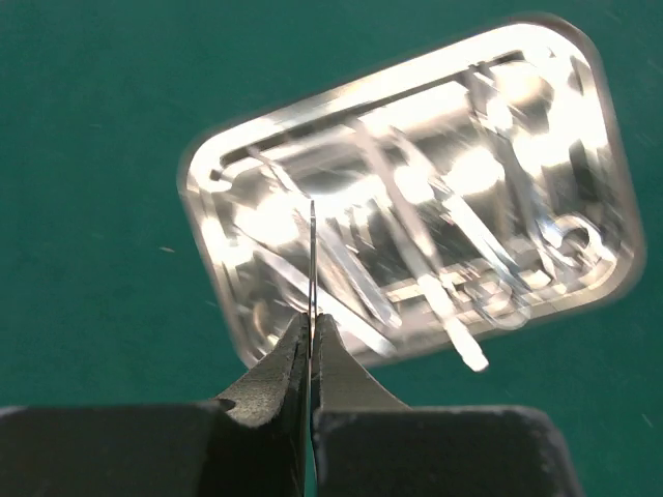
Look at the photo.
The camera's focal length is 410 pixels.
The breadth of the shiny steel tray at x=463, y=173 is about 257mm.
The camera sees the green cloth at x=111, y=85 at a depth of 258mm.
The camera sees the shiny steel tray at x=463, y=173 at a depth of 239mm.
